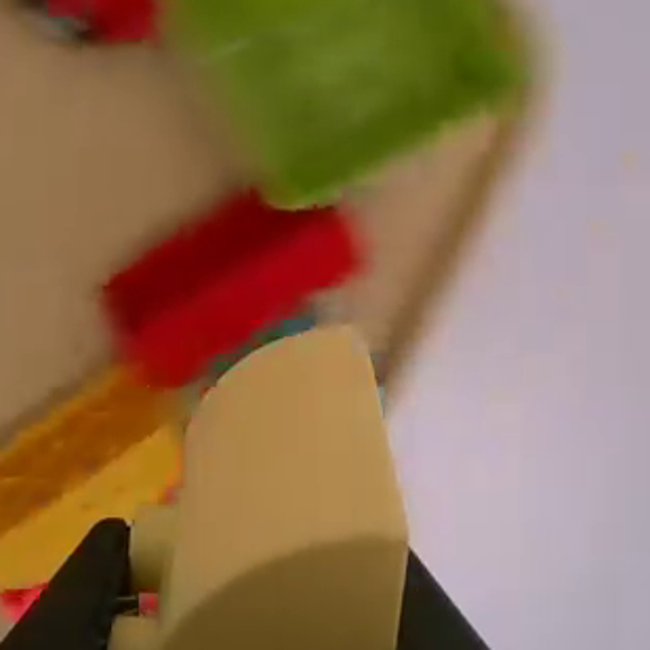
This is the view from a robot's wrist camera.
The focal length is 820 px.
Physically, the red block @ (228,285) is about 62 millimeters in length.
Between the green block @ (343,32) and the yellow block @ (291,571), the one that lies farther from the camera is the green block.
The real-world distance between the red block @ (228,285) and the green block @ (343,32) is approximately 68 millimeters.
